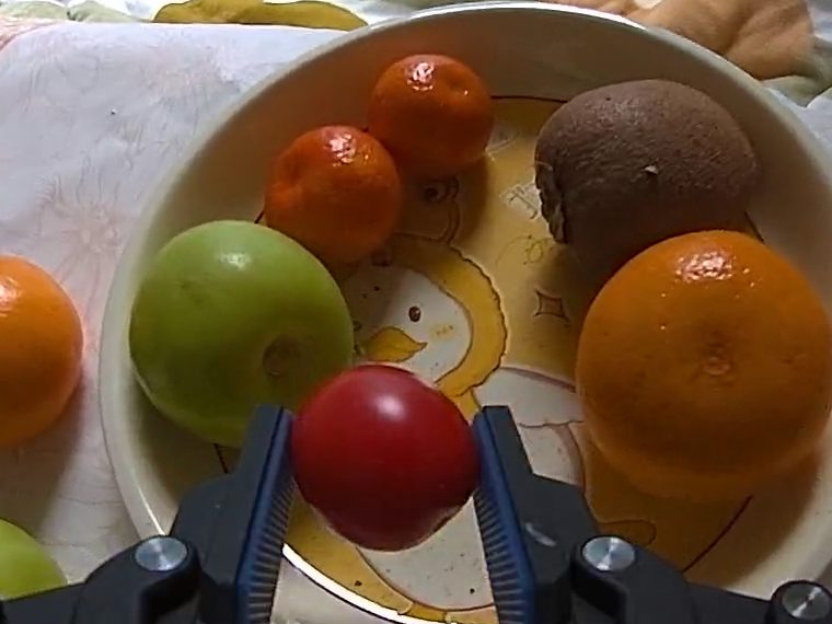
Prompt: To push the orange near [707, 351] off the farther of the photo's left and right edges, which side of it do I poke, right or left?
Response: right

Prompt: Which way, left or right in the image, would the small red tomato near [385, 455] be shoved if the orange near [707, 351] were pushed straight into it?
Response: left

